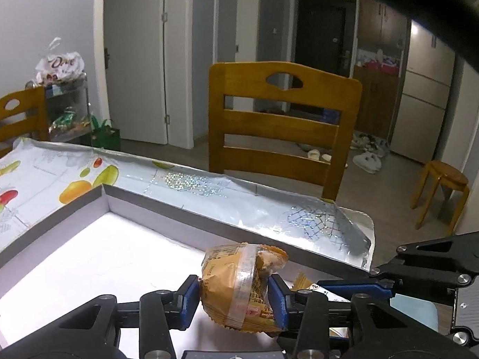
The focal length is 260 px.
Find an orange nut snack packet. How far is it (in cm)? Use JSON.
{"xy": [242, 287], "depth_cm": 13.1}
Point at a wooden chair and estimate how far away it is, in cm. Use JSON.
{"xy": [282, 126], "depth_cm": 71.1}
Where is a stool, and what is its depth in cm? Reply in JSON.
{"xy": [447, 174], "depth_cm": 132.4}
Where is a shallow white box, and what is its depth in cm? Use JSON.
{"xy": [56, 220], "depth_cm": 22.1}
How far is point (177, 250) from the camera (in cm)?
23.9
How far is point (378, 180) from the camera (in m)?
2.058
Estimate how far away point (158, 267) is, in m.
0.221
